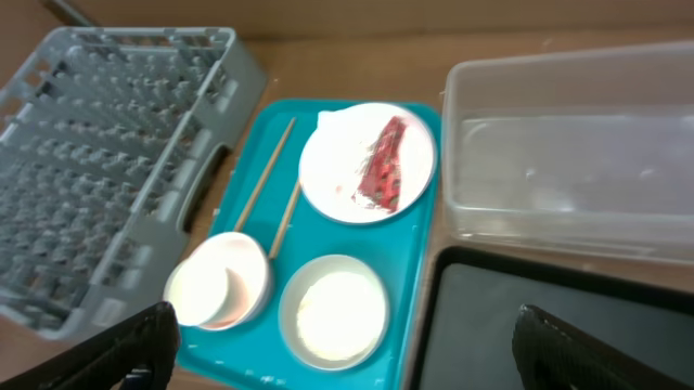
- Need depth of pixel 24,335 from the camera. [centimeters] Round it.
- 54 cm
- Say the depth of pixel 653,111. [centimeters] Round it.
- 41 cm
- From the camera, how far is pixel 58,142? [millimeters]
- 691 mm
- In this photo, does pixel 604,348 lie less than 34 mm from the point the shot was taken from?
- no
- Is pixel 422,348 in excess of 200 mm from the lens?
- yes
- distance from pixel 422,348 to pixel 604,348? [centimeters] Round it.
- 34 cm
